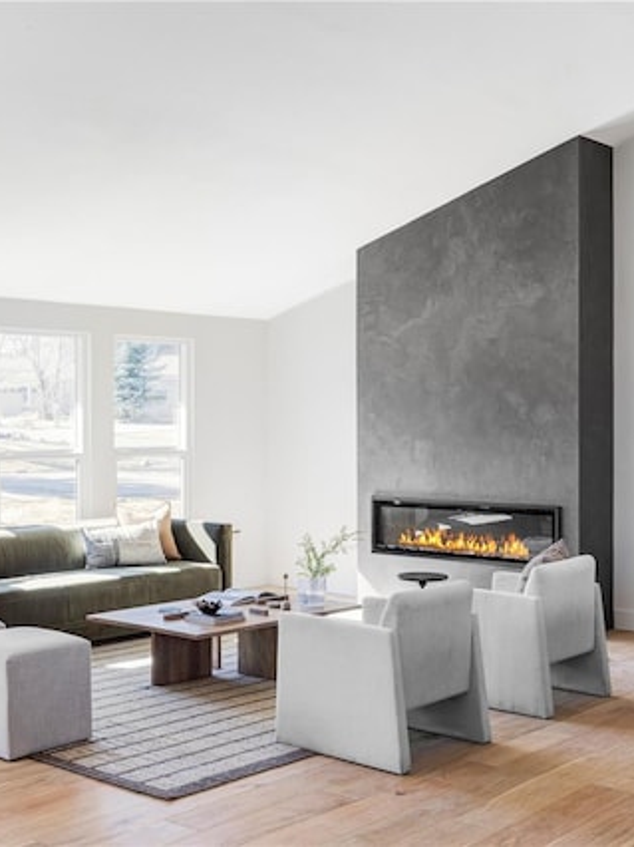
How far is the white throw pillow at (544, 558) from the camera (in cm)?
564.8
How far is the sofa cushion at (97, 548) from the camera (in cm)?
726.2
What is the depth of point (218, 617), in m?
5.588
